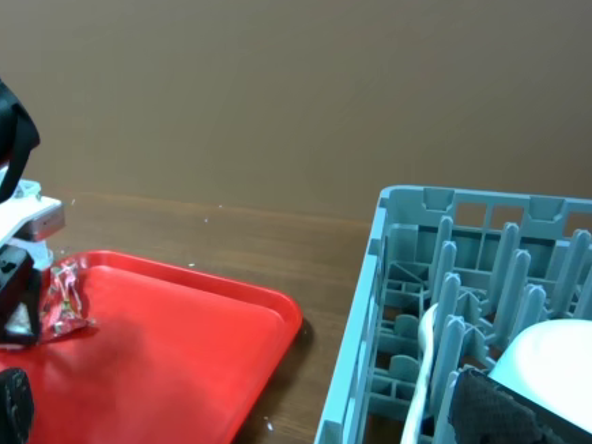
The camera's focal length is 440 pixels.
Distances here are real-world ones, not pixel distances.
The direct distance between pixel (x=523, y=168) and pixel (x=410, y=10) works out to 233 mm.
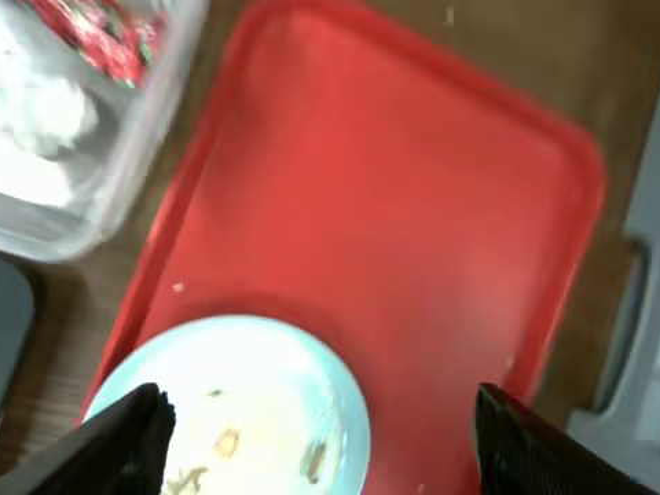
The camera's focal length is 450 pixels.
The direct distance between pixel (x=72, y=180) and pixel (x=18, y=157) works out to 31 mm.
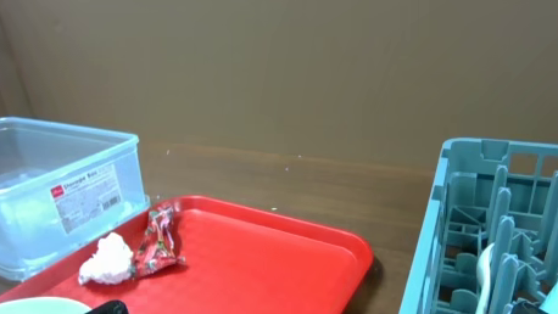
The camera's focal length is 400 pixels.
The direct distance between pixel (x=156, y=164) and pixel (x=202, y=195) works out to 173 mm.
